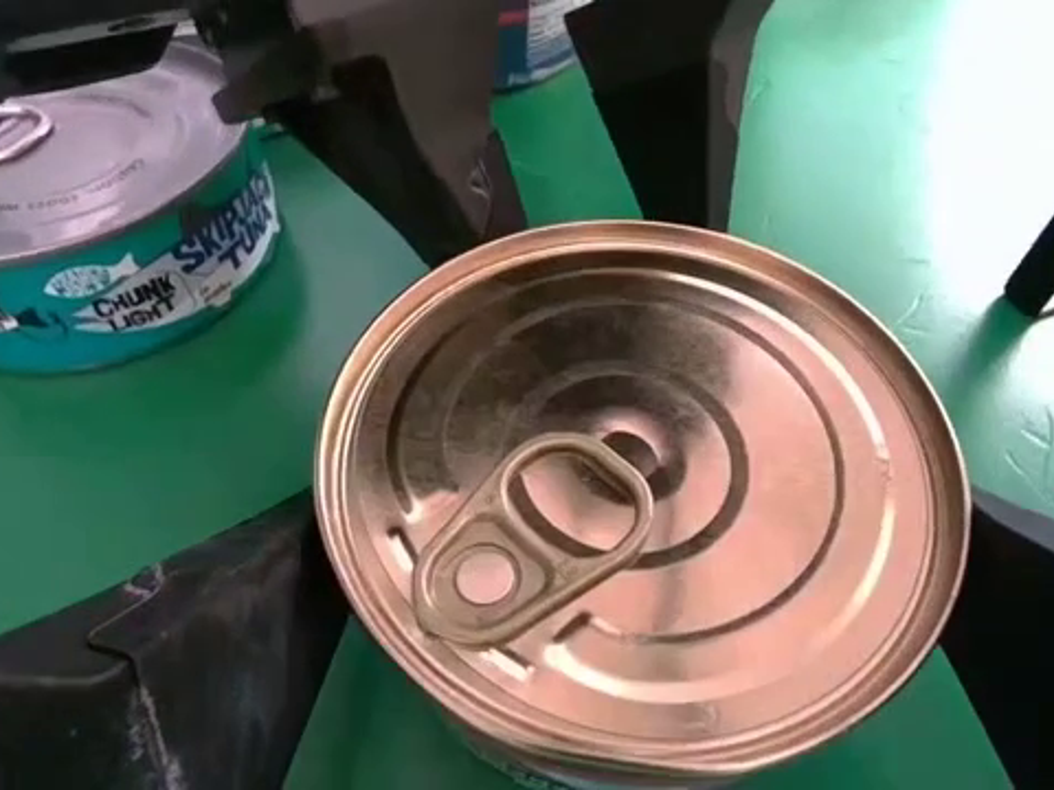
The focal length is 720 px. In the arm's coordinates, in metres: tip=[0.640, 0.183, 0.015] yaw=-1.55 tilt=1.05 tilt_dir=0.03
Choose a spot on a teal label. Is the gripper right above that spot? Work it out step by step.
Teal label: at (82, 310)
Spot straight below the gripper: (648, 517)
Error right in the image ≈ -0.106 m
Error up in the image ≈ 0.044 m
Image right, in the arm's axes = (cos(yaw), sin(yaw)) = (cos(-1.55), sin(-1.55)) = (0.021, -1.000)
Image up, in the arm's axes = (-sin(yaw), cos(yaw)) = (1.000, 0.021)
Move = error right · image right + error up · image up = -0.106 · (0.021, -1.000) + 0.044 · (1.000, 0.021) = (0.042, 0.107) m
New position = tip + move = (0.640, 0.183) + (0.042, 0.107) = (0.682, 0.290) m
Distance to move = √(0.042² + 0.107²) = 0.115 m
Lined up (within 0.02 m)? 0.115 ≥ 0.02, so no
